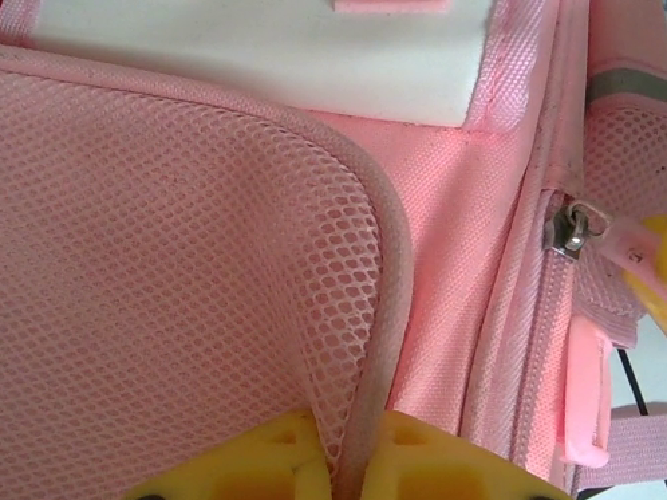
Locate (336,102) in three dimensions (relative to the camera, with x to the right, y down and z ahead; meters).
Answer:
(0.001, -0.030, 0.108)

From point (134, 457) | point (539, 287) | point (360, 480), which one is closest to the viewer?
point (360, 480)

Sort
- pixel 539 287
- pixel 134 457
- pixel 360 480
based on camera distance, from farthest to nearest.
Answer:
pixel 539 287 > pixel 134 457 > pixel 360 480

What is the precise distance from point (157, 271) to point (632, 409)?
0.220 metres

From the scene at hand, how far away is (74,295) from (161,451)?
3.2 cm

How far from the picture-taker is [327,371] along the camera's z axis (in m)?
0.077

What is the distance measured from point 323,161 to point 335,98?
0.026m

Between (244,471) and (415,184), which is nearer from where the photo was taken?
(244,471)

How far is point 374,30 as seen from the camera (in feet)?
0.348

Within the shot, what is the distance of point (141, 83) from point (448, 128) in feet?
0.202

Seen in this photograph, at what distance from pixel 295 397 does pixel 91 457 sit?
0.037m

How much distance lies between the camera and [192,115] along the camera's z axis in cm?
9.8

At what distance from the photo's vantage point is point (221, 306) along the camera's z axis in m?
0.094

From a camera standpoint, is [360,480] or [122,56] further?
[122,56]

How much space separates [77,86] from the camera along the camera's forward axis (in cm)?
9.9

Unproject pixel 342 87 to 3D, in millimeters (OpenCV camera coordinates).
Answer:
(2, -33, 107)

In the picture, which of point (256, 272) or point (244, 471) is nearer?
point (244, 471)

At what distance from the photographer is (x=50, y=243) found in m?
0.096

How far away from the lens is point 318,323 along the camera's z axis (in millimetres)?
79

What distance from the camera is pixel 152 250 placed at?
96 millimetres

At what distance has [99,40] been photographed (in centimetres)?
10.4

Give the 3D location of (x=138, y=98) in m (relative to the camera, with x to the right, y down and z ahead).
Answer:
(-0.037, -0.028, 0.099)

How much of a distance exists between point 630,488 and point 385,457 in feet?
0.668
